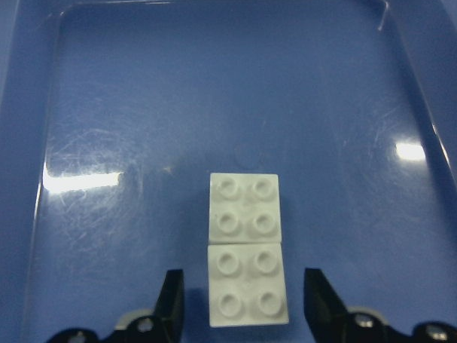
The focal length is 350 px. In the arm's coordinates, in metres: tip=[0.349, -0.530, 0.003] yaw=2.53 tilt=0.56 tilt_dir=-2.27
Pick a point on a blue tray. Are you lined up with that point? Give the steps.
Blue tray: pixel (125, 94)
Spot straight below the gripper: (243, 288)
Offset right in the picture ≈ -0.064 m
Offset up in the picture ≈ 0.108 m
Picture right, in the arm's axes = (cos(yaw), sin(yaw)) = (cos(2.53), sin(2.53)) = (-0.819, 0.574)
Picture up, in the arm's axes = (-sin(yaw), cos(yaw)) = (-0.574, -0.819)
Move = offset right * picture right + offset up * picture up = -0.064 * (-0.819, 0.574) + 0.108 * (-0.574, -0.819) = (-0.010, -0.125) m
Target = tip + move = (0.349, -0.530) + (-0.010, -0.125) = (0.339, -0.655) m
Length of the move = sqrt((-0.010)^2 + (-0.125)^2) = 0.125 m
Lined up (within 0.02 m)? 0.125 >= 0.02, so no
